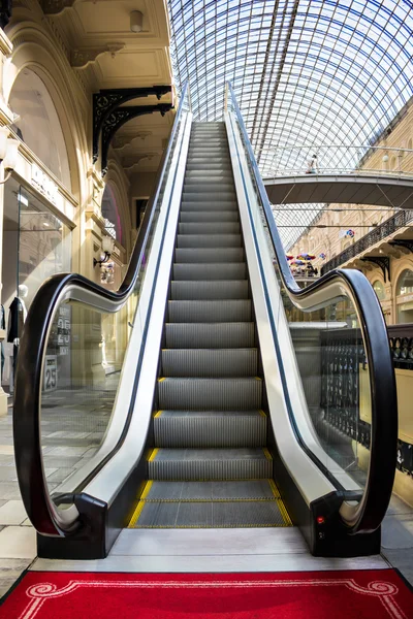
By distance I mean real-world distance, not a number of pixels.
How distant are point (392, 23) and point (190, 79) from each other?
1135 centimetres

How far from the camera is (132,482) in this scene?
7.98 ft

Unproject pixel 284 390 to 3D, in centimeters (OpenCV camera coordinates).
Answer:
(48, 50, 298)

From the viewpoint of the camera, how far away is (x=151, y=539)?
213 centimetres

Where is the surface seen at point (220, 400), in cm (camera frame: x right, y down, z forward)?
(10, 63, 334)

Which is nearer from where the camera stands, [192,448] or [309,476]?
[309,476]

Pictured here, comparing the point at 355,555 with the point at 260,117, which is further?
the point at 260,117

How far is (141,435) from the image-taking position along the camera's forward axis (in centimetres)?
273

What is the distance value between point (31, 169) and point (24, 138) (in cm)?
162

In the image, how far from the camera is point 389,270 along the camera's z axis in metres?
23.2

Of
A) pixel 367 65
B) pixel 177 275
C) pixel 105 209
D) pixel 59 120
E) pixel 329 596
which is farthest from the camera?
pixel 367 65

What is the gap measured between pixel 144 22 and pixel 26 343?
26.0ft

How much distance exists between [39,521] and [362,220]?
3158 centimetres

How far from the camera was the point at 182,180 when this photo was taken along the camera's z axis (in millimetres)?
7043

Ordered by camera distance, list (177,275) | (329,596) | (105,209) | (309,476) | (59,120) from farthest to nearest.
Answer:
(105,209) → (59,120) → (177,275) → (309,476) → (329,596)

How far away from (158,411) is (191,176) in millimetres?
5003

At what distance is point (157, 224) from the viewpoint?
5.02 m

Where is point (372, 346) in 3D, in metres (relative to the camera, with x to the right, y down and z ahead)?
(0.57, 0.13, 1.67)

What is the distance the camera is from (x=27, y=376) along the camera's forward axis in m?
1.60

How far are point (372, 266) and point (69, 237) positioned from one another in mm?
19797

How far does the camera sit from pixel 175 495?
2.59 metres

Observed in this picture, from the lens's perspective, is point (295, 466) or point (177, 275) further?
point (177, 275)

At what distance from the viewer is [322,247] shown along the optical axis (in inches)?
1618
